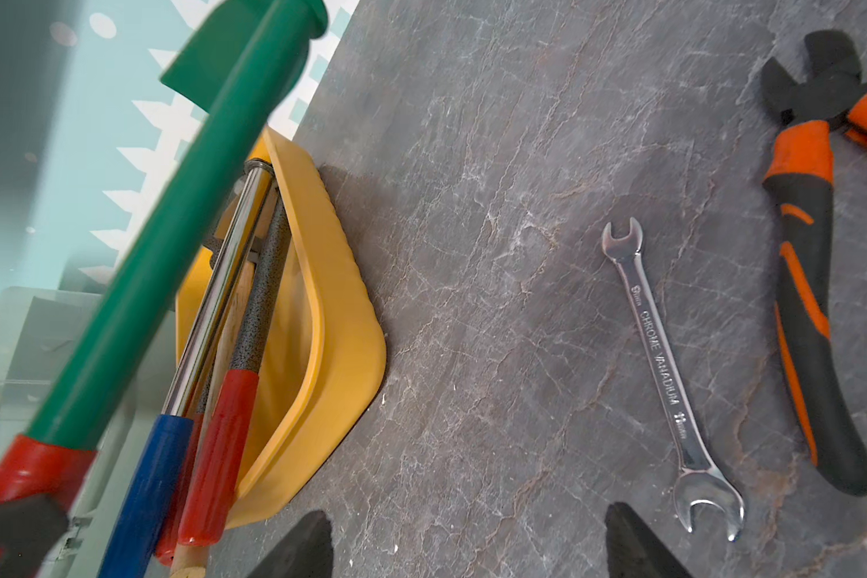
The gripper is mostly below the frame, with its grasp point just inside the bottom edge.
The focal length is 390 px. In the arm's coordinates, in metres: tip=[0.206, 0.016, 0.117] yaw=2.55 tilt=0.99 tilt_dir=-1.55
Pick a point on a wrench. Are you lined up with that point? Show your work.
Wrench: at (702, 485)
Where the gripper would land if lowered straight down: (628, 496)
Offset right in the picture ≈ 0.030 m
Offset up in the picture ≈ 0.007 m
Picture right, in the arm's axes = (cos(yaw), sin(yaw)) = (cos(2.55), sin(2.55)) = (-0.830, 0.558)
Picture up, in the arm's axes = (-sin(yaw), cos(yaw)) = (-0.558, -0.830)
Move = offset right · picture right + offset up · picture up = 0.030 · (-0.830, 0.558) + 0.007 · (-0.558, -0.830) = (-0.029, 0.011) m
Target = tip + move = (0.206, 0.016) + (-0.029, 0.011) = (0.177, 0.027) m
Length of the move = √((-0.029)² + 0.011²) = 0.031 m
Lined up (within 0.02 m)? 0.031 ≥ 0.02, so no
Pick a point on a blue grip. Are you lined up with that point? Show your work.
Blue grip: at (134, 538)
Where the gripper would land if lowered straight down: (628, 496)
Offset right in the picture ≈ -0.295 m
Offset up in the picture ≈ -0.038 m
Picture right, in the arm's axes = (cos(yaw), sin(yaw)) = (cos(2.55), sin(2.55)) = (-0.830, 0.558)
Picture up, in the arm's axes = (-sin(yaw), cos(yaw)) = (-0.558, -0.830)
Move = offset right · picture right + offset up · picture up = -0.295 · (-0.830, 0.558) + (-0.038) · (-0.558, -0.830) = (0.266, -0.133) m
Target = tip + move = (0.206, 0.016) + (0.266, -0.133) = (0.472, -0.117) m
Length of the move = √(0.266² + (-0.133)²) = 0.297 m
Lined up (within 0.02 m)? 0.297 ≥ 0.02, so no
